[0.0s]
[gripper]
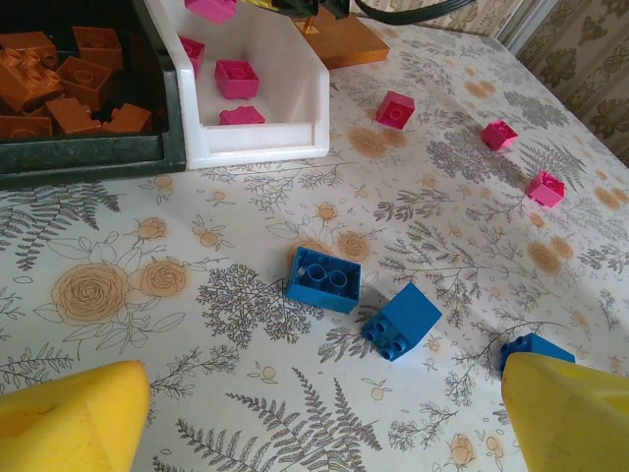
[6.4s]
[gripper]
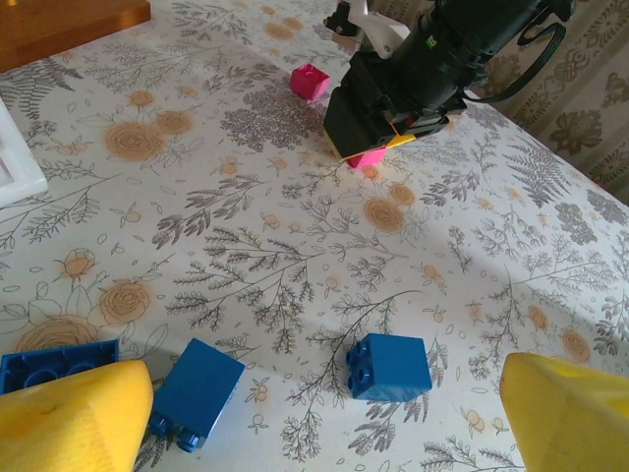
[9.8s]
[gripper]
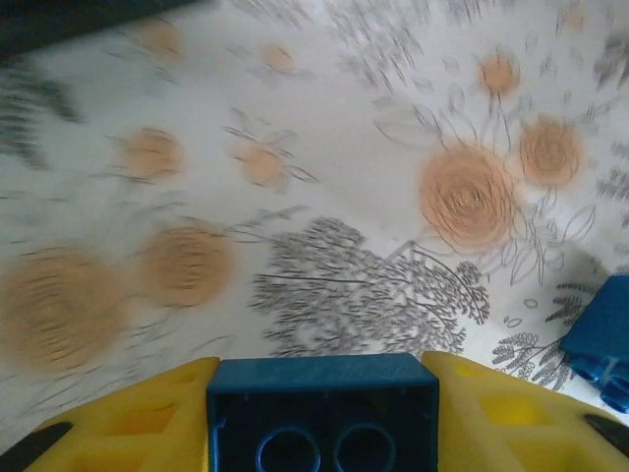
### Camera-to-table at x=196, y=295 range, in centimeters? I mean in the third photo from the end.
about 24.7 cm

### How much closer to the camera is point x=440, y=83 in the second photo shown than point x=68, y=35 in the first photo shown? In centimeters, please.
4.3 cm

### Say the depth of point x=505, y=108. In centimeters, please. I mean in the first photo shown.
about 57.9 cm

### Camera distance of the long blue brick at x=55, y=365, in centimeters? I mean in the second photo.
about 18.3 cm

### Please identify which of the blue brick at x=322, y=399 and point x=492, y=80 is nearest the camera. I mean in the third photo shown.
the blue brick at x=322, y=399

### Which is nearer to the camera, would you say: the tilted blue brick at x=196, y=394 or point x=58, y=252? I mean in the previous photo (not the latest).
the tilted blue brick at x=196, y=394

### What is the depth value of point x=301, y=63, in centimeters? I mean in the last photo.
about 14.3 cm

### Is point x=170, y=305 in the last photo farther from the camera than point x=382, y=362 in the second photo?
no

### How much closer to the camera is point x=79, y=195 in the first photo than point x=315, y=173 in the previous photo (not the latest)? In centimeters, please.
9.3 cm

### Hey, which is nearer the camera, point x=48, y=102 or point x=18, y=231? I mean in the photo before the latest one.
point x=18, y=231

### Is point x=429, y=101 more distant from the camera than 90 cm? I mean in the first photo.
no

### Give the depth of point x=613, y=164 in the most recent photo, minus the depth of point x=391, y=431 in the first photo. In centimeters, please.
-8.0 cm

